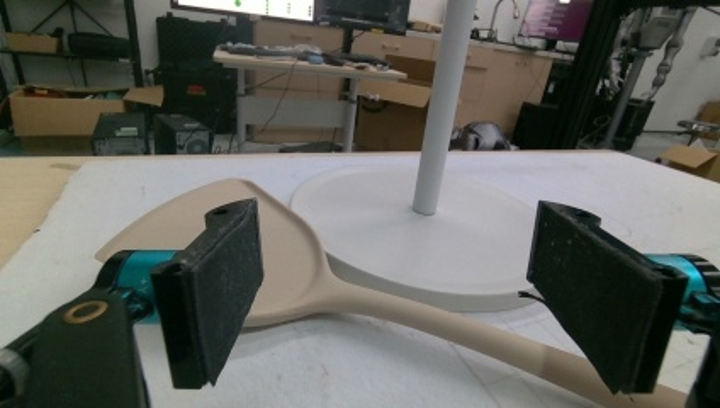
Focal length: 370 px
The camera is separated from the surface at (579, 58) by 1.35 m.
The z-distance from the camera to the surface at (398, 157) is 0.46 m.
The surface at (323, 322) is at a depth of 0.19 m.
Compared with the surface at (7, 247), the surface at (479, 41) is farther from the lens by 2.71 m.
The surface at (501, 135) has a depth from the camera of 2.58 m.
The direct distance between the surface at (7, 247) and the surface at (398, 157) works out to 0.36 m.
